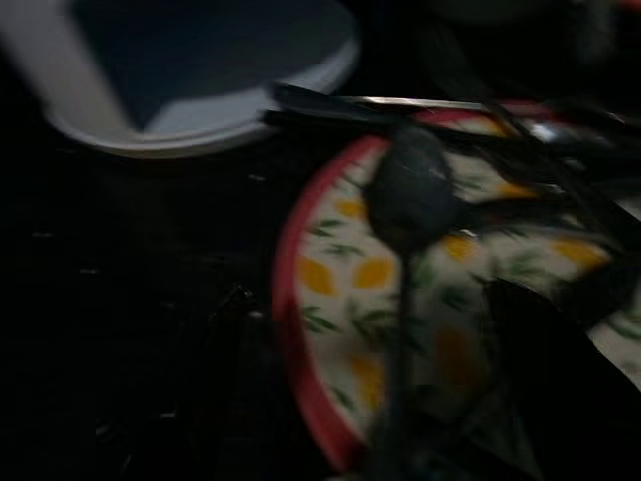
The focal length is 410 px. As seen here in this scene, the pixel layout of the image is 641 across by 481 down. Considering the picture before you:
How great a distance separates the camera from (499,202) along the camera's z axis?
0.18 metres

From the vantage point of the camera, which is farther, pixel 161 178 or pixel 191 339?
pixel 161 178

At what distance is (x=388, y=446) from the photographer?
129 mm

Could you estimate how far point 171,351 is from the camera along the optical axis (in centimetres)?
7.9

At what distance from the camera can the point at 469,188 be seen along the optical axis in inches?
7.86

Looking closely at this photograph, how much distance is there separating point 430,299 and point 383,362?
3.3cm

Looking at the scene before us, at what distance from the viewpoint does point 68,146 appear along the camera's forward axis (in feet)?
0.91

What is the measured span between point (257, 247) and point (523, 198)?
127 mm

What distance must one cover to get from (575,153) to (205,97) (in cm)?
21.2

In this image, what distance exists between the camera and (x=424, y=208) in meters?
0.17

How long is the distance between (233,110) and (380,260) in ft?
0.46

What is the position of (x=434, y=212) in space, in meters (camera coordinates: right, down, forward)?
(0.046, -0.010, 0.172)

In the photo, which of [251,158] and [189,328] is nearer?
[189,328]

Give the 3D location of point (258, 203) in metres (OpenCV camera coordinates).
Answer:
(-0.037, -0.018, 0.226)

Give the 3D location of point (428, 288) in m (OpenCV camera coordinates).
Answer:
(0.042, 0.021, 0.166)

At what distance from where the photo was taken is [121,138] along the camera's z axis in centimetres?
24.7

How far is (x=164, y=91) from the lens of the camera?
26.3 cm

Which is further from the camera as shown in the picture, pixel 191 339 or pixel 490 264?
pixel 490 264

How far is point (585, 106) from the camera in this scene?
0.682ft

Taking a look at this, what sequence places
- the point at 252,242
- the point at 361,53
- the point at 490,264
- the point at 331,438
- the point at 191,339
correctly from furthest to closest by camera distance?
the point at 361,53
the point at 252,242
the point at 490,264
the point at 331,438
the point at 191,339

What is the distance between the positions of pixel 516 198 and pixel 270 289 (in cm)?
11.9

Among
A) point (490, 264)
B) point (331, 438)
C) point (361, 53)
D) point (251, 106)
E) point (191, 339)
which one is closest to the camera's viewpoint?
point (191, 339)

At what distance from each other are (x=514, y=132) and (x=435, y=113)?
44mm
